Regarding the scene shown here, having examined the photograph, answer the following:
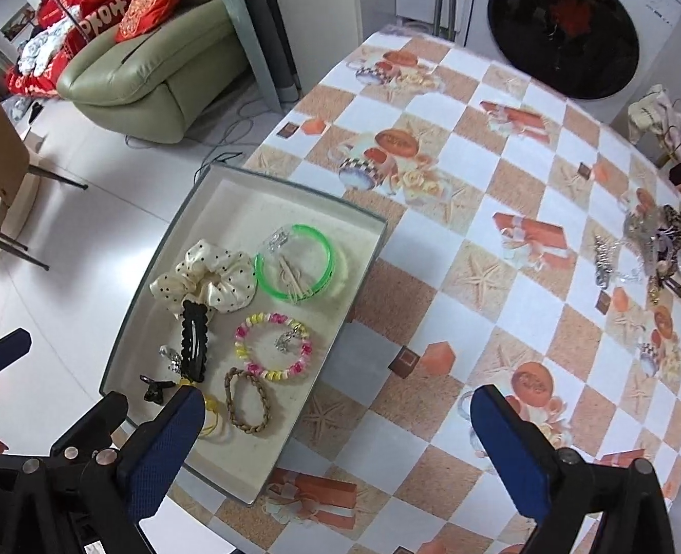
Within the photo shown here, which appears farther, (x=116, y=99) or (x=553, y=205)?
(x=116, y=99)

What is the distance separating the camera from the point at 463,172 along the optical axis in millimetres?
329

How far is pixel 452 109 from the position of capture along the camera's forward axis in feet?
1.169

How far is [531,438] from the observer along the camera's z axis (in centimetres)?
7.1

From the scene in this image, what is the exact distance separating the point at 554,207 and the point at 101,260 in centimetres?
141.7

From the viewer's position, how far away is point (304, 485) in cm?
25.4

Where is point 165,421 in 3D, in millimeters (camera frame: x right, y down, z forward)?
(-54, 44, 80)

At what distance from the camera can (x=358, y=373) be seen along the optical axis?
28.1 centimetres

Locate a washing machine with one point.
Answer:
[566,25]

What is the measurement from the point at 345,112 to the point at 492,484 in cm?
45.4

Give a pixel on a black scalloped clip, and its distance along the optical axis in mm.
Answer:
(192, 347), 281 mm

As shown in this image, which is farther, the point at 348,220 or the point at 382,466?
the point at 348,220

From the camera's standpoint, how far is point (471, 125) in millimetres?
347

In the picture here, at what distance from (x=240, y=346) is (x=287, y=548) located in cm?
21.8

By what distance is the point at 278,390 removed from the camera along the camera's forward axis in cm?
27.8

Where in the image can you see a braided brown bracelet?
(248, 401)

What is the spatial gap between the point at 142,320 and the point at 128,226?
0.998 metres

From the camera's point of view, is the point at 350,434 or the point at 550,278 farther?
the point at 550,278

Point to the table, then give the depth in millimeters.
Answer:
[474,180], 325 millimeters

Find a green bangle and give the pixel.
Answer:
(294,264)

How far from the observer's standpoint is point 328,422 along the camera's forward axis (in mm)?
270

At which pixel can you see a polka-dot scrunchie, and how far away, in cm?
(204, 275), 29.7 cm

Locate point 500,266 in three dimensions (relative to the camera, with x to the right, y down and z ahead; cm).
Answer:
(16.4, -1.3, 29.5)
